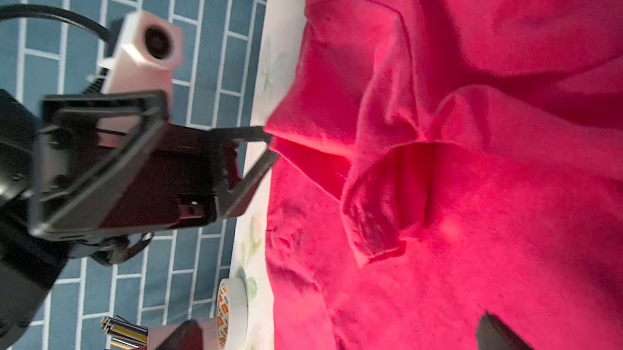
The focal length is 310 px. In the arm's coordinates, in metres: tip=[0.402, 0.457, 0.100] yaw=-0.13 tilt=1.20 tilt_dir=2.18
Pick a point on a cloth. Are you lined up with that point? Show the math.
Cloth: pixel (516, 123)
Going straight down, the gripper lands at: (482, 309)
Gap right in the image ≈ 0.037 m
Gap up in the image ≈ 0.062 m
Image right, in the arm's axes = (cos(yaw), sin(yaw)) = (cos(-0.13), sin(-0.13)) = (0.992, -0.130)
Image up, in the arm's axes = (-sin(yaw), cos(yaw)) = (0.130, 0.992)
Move = gap right * image right + gap up * image up = 0.037 * (0.992, -0.130) + 0.062 * (0.130, 0.992) = (0.045, 0.057) m
Target = tip + move = (0.402, 0.457) + (0.045, 0.057) = (0.447, 0.514) m
Distance to move = sqrt(0.045^2 + 0.057^2) = 0.073 m
Lined up (within 0.02 m)? 0.073 >= 0.02, so no
